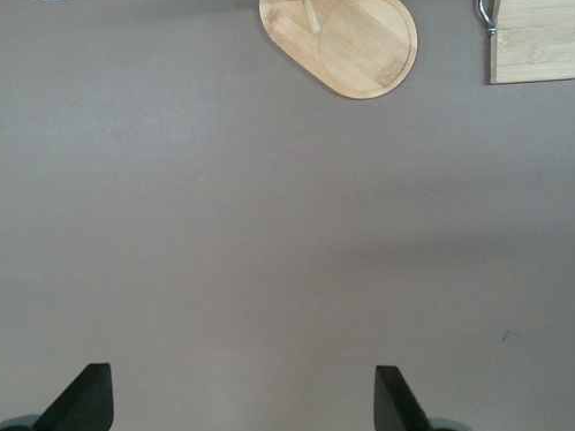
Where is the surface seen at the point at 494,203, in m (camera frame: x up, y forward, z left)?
(0.017, 0.634, -0.289)

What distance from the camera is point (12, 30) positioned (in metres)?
0.584

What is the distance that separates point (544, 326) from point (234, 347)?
0.458 metres

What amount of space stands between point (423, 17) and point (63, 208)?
556 millimetres

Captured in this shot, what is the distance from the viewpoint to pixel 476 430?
689mm

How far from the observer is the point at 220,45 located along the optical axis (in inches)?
23.37

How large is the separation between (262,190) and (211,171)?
7.5 cm

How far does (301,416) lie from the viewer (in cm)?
68.1

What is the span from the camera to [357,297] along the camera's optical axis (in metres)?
0.652

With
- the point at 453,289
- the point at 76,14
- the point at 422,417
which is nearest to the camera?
the point at 422,417

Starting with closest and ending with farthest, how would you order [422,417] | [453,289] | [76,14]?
[422,417]
[76,14]
[453,289]

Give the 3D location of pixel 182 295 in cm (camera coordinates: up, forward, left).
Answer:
(-11.7, 64.7, 15.4)

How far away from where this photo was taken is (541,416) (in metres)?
0.687

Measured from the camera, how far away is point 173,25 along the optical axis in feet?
1.930

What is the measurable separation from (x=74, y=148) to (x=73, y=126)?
30 mm

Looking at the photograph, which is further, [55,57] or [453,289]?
[453,289]

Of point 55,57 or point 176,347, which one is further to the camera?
point 176,347

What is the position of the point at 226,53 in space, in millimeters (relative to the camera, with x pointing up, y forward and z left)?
(216, 595, 82)

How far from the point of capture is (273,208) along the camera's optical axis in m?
0.629

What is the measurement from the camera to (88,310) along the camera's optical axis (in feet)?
2.124

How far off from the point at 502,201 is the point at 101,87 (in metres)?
0.575

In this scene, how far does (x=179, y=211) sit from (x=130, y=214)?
70 mm

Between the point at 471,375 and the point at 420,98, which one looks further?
the point at 471,375
